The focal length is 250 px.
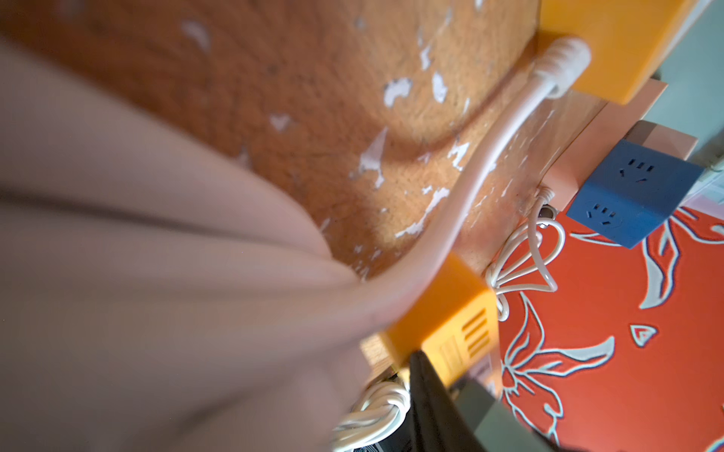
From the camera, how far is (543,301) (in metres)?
0.557

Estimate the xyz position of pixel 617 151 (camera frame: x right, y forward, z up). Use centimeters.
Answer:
(22.9, 23.0, 5.7)

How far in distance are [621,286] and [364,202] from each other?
67.3 cm

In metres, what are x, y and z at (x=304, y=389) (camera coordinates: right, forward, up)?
(-0.015, 0.062, -0.039)

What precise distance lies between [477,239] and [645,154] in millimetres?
165

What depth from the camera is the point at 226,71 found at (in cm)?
3.6

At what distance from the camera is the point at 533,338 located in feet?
1.812

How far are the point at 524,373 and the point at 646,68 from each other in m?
0.641

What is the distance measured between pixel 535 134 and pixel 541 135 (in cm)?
1.6

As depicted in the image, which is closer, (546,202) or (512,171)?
(512,171)

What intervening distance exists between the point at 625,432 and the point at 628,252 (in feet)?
1.008

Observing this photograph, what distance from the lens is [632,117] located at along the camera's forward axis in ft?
0.817

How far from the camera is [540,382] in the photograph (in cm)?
53.1

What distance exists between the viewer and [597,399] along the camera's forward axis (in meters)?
0.483

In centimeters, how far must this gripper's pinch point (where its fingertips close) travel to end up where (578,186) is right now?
25.5

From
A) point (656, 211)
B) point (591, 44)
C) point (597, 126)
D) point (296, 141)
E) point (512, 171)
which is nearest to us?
point (296, 141)

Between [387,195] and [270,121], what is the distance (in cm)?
4.2

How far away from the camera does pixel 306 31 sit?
1.54 inches

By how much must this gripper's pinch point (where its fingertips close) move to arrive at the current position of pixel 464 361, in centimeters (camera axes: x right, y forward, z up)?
(4.6, 2.2, -1.2)

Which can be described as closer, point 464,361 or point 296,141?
point 296,141

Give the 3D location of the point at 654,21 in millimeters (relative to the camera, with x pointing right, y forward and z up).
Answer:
(78, 68, 50)

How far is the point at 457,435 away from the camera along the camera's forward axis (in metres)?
0.059

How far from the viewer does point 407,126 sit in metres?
0.066

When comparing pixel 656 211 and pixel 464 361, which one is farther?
pixel 656 211

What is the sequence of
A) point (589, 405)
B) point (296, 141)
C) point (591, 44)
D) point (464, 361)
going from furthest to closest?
point (589, 405) → point (464, 361) → point (591, 44) → point (296, 141)

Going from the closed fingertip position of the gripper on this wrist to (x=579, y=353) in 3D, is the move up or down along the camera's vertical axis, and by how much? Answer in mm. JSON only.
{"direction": "down", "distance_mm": 205}

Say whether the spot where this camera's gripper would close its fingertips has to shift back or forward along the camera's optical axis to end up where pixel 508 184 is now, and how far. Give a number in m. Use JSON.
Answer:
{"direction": "forward", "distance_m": 0.080}
